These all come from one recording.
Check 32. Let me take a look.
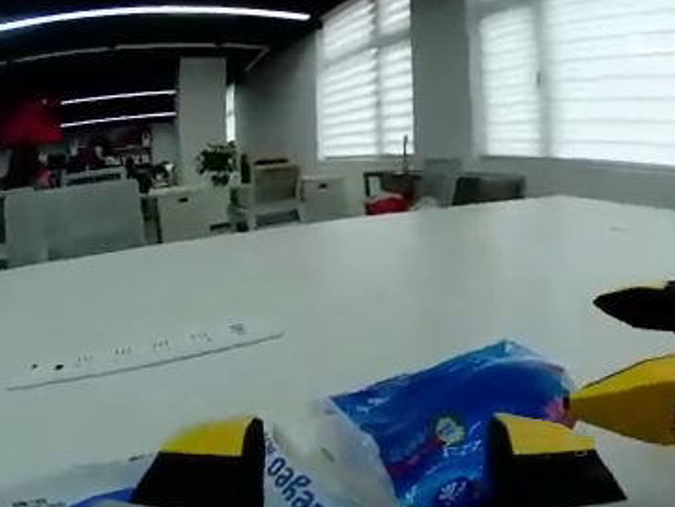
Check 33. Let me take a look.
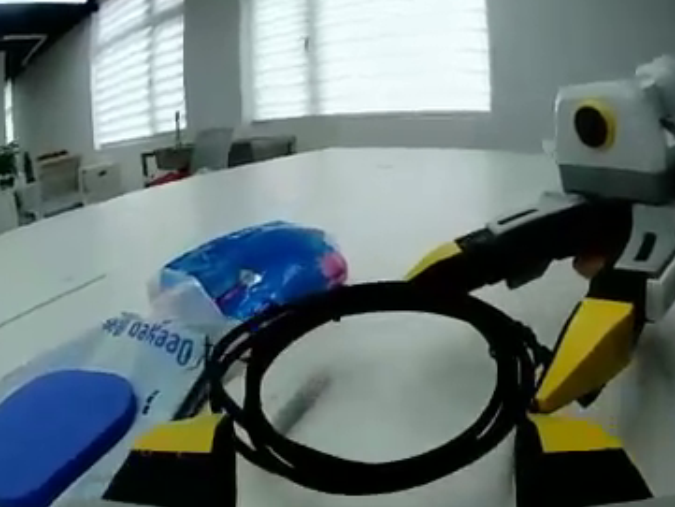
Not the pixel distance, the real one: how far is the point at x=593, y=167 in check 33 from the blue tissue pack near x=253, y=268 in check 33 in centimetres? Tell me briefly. Best guess: 24 centimetres.
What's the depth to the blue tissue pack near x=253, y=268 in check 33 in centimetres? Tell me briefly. Maybe 29 centimetres.
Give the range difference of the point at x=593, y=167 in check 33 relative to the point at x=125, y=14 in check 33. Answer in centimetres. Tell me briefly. Looks like -283 centimetres.
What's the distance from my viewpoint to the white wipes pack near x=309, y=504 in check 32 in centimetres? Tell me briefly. It's roughly 16 centimetres from the lens.
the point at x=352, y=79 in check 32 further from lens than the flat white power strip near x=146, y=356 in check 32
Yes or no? yes
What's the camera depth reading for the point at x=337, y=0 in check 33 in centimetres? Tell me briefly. 212 centimetres or so.
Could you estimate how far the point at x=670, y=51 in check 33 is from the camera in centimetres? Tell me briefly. Approximately 126 centimetres.
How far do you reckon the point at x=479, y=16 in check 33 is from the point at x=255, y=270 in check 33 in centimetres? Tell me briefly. Roughly 213 centimetres in a straight line.
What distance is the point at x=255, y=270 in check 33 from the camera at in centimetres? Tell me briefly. Depth: 29 centimetres.
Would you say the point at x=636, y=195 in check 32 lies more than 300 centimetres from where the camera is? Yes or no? no
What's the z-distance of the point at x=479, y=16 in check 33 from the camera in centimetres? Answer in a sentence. The camera is 177 centimetres from the point at x=479, y=16 in check 33.
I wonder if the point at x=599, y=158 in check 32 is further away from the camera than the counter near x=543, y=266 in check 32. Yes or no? yes
